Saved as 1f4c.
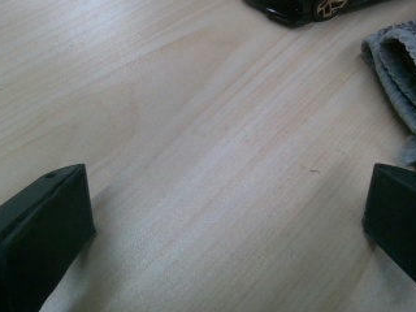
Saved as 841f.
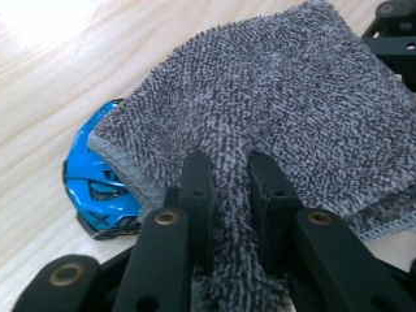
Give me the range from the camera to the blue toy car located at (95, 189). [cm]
The depth is 13.2 centimeters.
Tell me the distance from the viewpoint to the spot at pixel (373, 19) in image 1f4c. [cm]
I'd say 14.9 centimeters.
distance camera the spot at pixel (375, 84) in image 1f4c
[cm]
The depth is 13.0 centimeters.
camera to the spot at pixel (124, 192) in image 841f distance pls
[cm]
It's about 13.1 centimeters away.
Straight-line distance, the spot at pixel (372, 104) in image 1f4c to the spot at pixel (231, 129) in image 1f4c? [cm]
About 6.3 centimeters apart.
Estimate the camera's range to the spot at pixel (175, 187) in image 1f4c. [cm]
It's roughly 10.5 centimeters from the lens.
